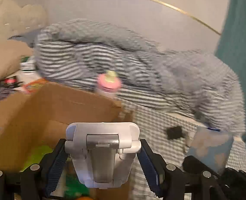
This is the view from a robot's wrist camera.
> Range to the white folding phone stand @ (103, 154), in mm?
The white folding phone stand @ (103, 154) sits about 96 millimetres away.
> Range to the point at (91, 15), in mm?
The point at (91, 15) sits about 1177 millimetres away.
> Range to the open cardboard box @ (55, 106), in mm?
The open cardboard box @ (55, 106) sits about 359 millimetres away.
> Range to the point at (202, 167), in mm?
The point at (202, 167) sits about 101 millimetres away.
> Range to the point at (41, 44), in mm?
The point at (41, 44) sits about 409 millimetres away.
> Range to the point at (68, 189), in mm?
The point at (68, 189) sits about 209 millimetres away.
